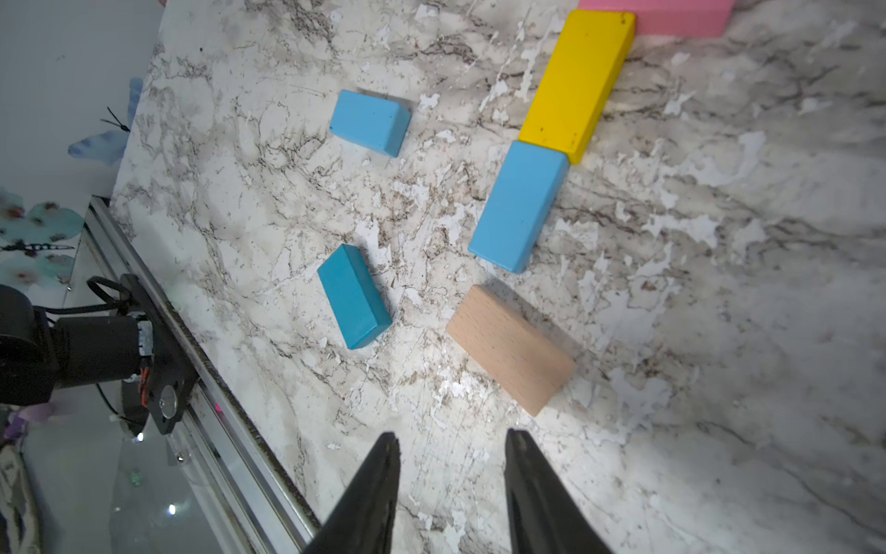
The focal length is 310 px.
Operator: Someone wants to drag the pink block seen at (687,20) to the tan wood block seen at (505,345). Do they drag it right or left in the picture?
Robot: left
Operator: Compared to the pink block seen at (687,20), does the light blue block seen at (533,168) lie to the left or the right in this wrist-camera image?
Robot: left
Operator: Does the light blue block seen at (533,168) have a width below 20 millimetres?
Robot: no
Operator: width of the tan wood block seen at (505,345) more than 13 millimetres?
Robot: yes
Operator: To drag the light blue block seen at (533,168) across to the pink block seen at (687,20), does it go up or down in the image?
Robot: up
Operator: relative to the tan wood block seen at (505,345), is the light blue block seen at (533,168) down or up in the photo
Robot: up
